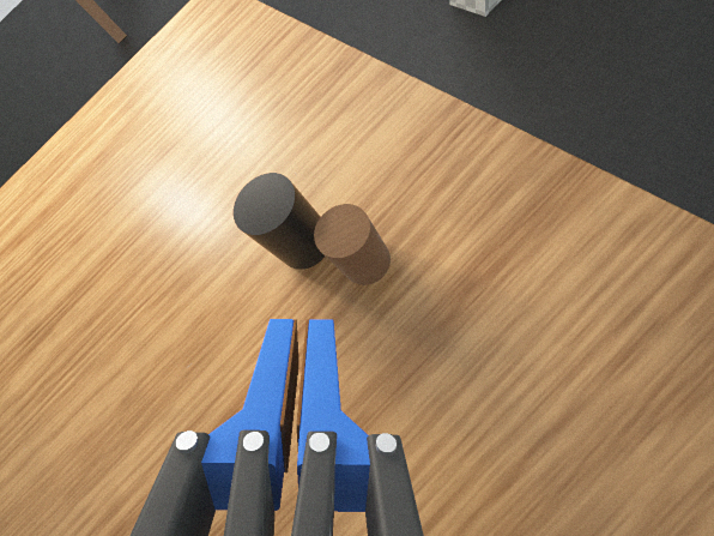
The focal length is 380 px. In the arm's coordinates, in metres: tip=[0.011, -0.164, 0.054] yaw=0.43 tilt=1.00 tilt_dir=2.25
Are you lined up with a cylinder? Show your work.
Cylinder: pixel (352, 244)
Going straight down, the gripper lands at: (395, 379)
Error right in the image ~ -0.010 m
Error up in the image ~ 0.077 m
Image right, in the arm's axes = (cos(yaw), sin(yaw)) = (cos(0.43), sin(0.43)) = (0.909, 0.417)
Image up, in the arm's axes = (-sin(yaw), cos(yaw)) = (-0.417, 0.909)
Move = error right * image right + error up * image up = -0.010 * (0.909, 0.417) + 0.077 * (-0.417, 0.909) = (-0.041, 0.066) m
Target = tip + move = (0.011, -0.164) + (-0.041, 0.066) = (-0.030, -0.098) m
Distance to move = sqrt((-0.041)**2 + 0.066**2) = 0.078 m
Lined up (within 0.02 m)? 0.078 >= 0.02, so no
